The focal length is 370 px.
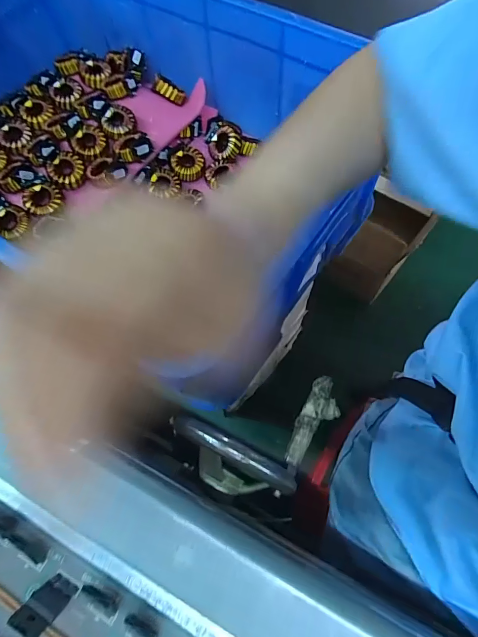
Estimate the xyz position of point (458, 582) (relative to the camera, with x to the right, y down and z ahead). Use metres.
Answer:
(0.169, 0.204, 0.288)

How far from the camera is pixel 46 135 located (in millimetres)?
544

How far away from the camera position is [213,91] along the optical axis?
0.591m

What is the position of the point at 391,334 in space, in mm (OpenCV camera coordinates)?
(421, 44, 1031)

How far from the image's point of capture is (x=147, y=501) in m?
0.195

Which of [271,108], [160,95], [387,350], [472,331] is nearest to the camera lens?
[472,331]

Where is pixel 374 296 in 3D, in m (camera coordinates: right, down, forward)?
(0.366, -0.061, 1.008)

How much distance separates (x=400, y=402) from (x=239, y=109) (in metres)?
0.490

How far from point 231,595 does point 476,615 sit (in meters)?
0.241

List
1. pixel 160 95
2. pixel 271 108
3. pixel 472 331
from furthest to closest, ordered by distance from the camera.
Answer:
pixel 160 95 → pixel 271 108 → pixel 472 331

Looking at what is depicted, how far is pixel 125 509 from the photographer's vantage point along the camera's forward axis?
7.63 inches

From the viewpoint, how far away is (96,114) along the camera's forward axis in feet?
1.861

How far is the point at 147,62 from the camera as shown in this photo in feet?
2.045

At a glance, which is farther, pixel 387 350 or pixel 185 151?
pixel 387 350

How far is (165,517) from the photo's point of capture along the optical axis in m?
0.193

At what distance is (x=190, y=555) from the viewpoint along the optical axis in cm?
18.5

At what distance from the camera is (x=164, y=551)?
186 mm

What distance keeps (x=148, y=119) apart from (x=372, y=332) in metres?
0.772

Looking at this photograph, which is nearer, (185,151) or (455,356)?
(455,356)

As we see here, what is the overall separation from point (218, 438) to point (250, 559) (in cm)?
7.2

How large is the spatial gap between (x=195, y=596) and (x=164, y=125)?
1.927 feet

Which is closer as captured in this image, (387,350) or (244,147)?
(244,147)

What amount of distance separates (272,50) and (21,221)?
0.396 m
